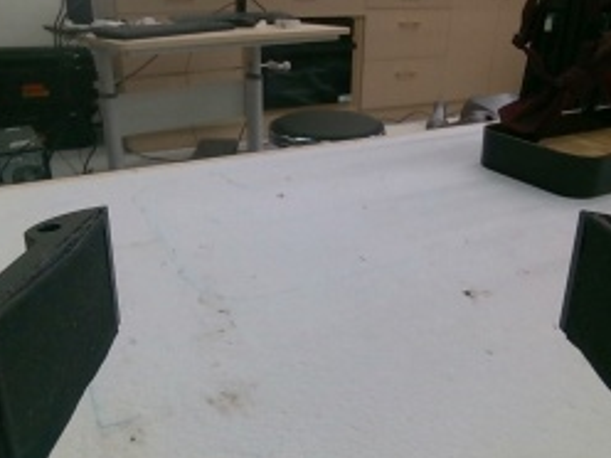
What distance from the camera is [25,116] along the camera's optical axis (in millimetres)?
2148

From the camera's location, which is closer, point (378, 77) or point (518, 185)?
point (518, 185)

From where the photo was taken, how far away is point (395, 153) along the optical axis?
1.645 ft

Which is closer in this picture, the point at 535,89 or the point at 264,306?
the point at 264,306

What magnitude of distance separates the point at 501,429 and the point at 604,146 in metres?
0.410

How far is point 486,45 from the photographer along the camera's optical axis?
2866 mm

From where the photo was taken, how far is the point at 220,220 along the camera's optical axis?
35.3 cm

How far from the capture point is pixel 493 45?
2892mm

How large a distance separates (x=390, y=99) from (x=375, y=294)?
8.370 feet

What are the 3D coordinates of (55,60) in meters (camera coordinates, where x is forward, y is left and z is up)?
(2.074, 1.002, 0.676)

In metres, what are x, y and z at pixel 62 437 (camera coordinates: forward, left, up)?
(0.175, 0.080, -0.069)

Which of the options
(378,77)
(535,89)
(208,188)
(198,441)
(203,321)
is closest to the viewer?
(198,441)

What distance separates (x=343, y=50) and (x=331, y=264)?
95.09 inches

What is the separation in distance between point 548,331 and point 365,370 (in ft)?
0.291

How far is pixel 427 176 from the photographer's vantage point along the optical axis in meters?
0.448

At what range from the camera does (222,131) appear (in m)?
2.130

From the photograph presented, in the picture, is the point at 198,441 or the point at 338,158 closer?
the point at 198,441

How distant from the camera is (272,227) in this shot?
1.126 feet

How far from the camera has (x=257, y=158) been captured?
1.589ft

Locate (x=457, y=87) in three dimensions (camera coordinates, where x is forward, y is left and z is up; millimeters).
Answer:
(2872, -810, 762)

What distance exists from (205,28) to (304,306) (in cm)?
118.0

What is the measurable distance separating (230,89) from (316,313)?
1936 mm

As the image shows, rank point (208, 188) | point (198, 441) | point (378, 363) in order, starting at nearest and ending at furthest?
point (198, 441)
point (378, 363)
point (208, 188)
